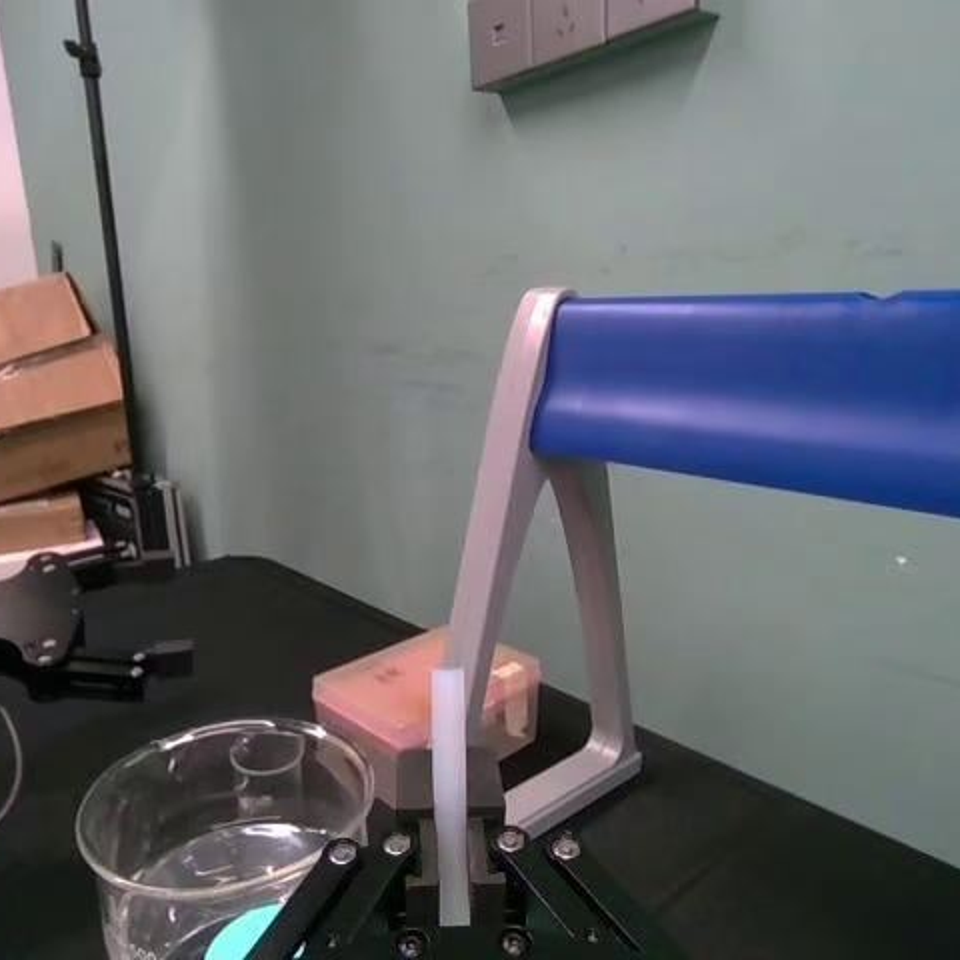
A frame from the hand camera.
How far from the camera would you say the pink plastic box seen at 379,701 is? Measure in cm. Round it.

45

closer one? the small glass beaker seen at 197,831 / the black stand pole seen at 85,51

small glass beaker

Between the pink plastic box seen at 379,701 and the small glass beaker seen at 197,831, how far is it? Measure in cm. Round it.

16

